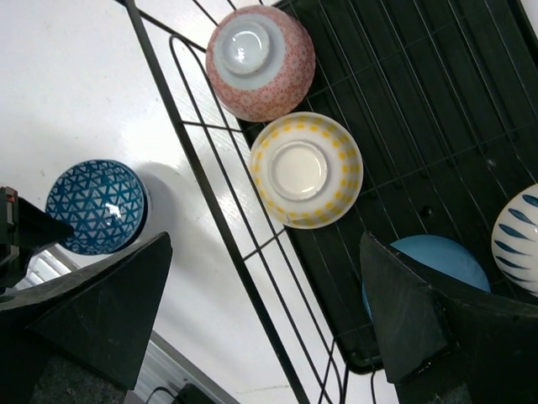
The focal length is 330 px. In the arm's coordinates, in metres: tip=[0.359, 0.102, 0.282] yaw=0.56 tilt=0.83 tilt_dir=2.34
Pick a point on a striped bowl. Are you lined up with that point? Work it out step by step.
Striped bowl: pixel (514, 237)
Going straight down, the gripper lands at: (310, 208)
Error right in the picture ≈ 0.174 m
Error up in the picture ≈ -0.023 m
Picture right, in the arm's axes = (cos(yaw), sin(yaw)) = (cos(0.56), sin(0.56)) = (0.847, 0.531)
Picture up, in the arm's axes = (-sin(yaw), cos(yaw)) = (-0.531, 0.847)
Move = error right × picture right + error up × picture up = 0.174 × (0.847, 0.531) + (-0.023) × (-0.531, 0.847) = (0.160, 0.073) m
Target = tip + move = (0.359, 0.102) + (0.160, 0.073) = (0.519, 0.175) m
Length of the move = √(0.160² + 0.073²) = 0.176 m
Lined up (within 0.02 m)? 0.176 ≥ 0.02, so no
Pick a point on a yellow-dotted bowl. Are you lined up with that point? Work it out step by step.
Yellow-dotted bowl: pixel (305, 163)
Going straight down, the gripper lands at: (310, 208)
Error right in the picture ≈ -0.004 m
Error up in the picture ≈ 0.041 m
Picture right, in the arm's axes = (cos(yaw), sin(yaw)) = (cos(0.56), sin(0.56)) = (0.847, 0.531)
Picture up, in the arm's axes = (-sin(yaw), cos(yaw)) = (-0.531, 0.847)
Move = error right × picture right + error up × picture up = -0.004 × (0.847, 0.531) + 0.041 × (-0.531, 0.847) = (-0.025, 0.033) m
Target = tip + move = (0.359, 0.102) + (-0.025, 0.033) = (0.334, 0.135) m
Length of the move = √((-0.025)² + 0.033²) = 0.041 m
Lined up (within 0.02 m)? 0.041 ≥ 0.02, so no
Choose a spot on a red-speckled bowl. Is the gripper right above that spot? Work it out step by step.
Red-speckled bowl: pixel (261, 59)
Going straight down, the gripper lands at: (310, 208)
Error right in the picture ≈ -0.043 m
Error up in the picture ≈ 0.133 m
Picture right, in the arm's axes = (cos(yaw), sin(yaw)) = (cos(0.56), sin(0.56)) = (0.847, 0.531)
Picture up, in the arm's axes = (-sin(yaw), cos(yaw)) = (-0.531, 0.847)
Move = error right × picture right + error up × picture up = -0.043 × (0.847, 0.531) + 0.133 × (-0.531, 0.847) = (-0.107, 0.090) m
Target = tip + move = (0.359, 0.102) + (-0.107, 0.090) = (0.252, 0.192) m
Length of the move = √((-0.107)² + 0.090²) = 0.140 m
Lined up (within 0.02 m)? 0.140 ≥ 0.02, so no
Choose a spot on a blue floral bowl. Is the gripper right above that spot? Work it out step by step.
Blue floral bowl: pixel (97, 197)
Going straight down, the gripper lands at: (310, 208)
Error right in the picture ≈ -0.284 m
Error up in the picture ≈ 0.003 m
Picture right, in the arm's axes = (cos(yaw), sin(yaw)) = (cos(0.56), sin(0.56)) = (0.847, 0.531)
Picture up, in the arm's axes = (-sin(yaw), cos(yaw)) = (-0.531, 0.847)
Move = error right × picture right + error up × picture up = -0.284 × (0.847, 0.531) + 0.003 × (-0.531, 0.847) = (-0.242, -0.148) m
Target = tip + move = (0.359, 0.102) + (-0.242, -0.148) = (0.117, -0.046) m
Length of the move = √((-0.242)² + (-0.148)²) = 0.284 m
Lined up (within 0.02 m)? 0.284 ≥ 0.02, so no
